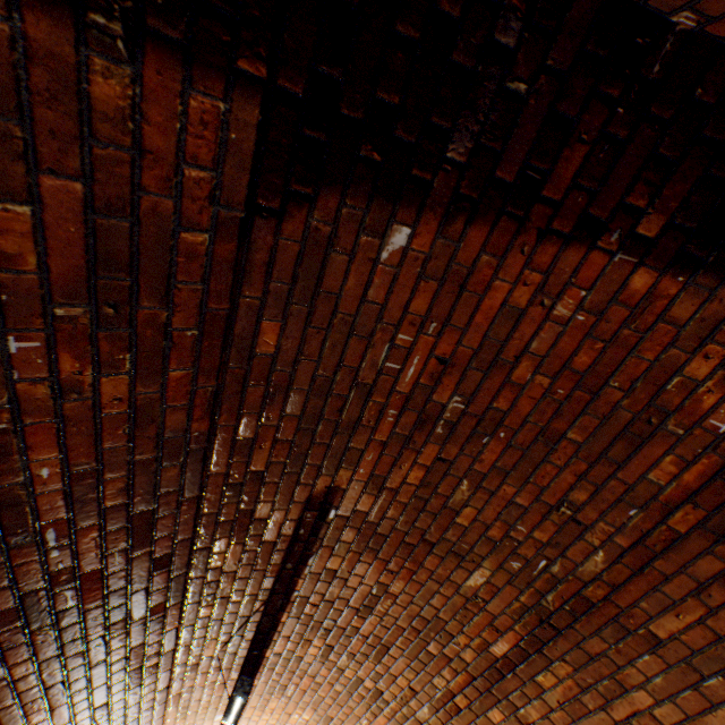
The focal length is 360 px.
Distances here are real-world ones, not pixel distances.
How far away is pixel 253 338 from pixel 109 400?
503 mm

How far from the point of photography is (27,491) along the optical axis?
1165 millimetres

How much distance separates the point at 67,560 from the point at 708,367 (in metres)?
2.62

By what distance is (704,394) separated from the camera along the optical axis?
144 centimetres

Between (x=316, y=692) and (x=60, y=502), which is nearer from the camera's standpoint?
(x=60, y=502)

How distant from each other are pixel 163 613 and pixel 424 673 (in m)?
1.99

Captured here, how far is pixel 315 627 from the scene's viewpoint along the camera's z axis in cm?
284

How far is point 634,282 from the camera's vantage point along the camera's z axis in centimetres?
137

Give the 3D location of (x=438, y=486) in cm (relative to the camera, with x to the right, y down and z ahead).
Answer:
(42, 68, 200)

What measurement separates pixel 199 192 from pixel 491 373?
1315 millimetres

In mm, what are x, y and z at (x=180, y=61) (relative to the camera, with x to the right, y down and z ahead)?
(-390, -646, 778)

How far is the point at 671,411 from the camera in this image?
1.51 m

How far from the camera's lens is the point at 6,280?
832mm

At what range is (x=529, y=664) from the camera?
2260 millimetres

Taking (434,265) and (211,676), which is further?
(211,676)

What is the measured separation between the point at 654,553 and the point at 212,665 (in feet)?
11.0

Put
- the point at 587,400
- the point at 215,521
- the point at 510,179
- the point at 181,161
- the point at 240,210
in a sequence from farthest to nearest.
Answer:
the point at 215,521
the point at 587,400
the point at 510,179
the point at 240,210
the point at 181,161

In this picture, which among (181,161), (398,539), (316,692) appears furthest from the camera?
(316,692)

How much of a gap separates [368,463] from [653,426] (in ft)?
4.26

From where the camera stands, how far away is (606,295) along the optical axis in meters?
1.41

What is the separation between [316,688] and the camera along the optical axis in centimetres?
336

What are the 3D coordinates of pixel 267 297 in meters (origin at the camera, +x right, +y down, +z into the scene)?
(-0.35, -0.24, 1.32)

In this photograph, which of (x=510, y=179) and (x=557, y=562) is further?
(x=557, y=562)
